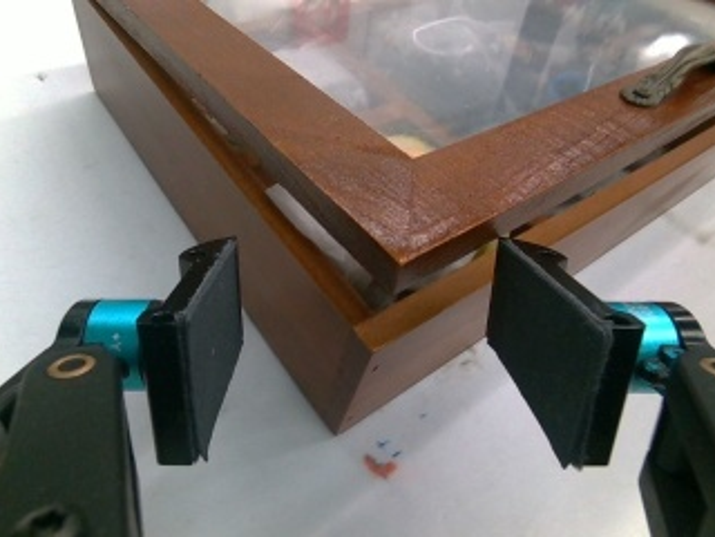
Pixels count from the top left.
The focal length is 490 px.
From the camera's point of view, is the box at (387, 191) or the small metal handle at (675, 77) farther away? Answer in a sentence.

Comparing how far the small metal handle at (675, 77) and the box at (387, 191) are from the camera, the farther is the small metal handle.

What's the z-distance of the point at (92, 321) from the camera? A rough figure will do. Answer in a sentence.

The camera sees the point at (92, 321) at a depth of 76 mm.

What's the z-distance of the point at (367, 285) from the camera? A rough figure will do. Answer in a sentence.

In this image, the depth of the point at (367, 285) is roughly 110 mm.

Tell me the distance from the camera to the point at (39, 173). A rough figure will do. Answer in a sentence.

The distance between the lens and the point at (39, 173) is 182 mm.

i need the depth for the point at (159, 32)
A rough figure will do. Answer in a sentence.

The point at (159, 32) appears at a camera distance of 132 mm.

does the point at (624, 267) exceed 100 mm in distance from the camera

Yes

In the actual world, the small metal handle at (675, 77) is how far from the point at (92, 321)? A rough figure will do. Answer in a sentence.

The small metal handle at (675, 77) and the point at (92, 321) sit about 168 mm from each other.

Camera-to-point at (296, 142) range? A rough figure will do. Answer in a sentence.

The depth of the point at (296, 142) is 96 mm.

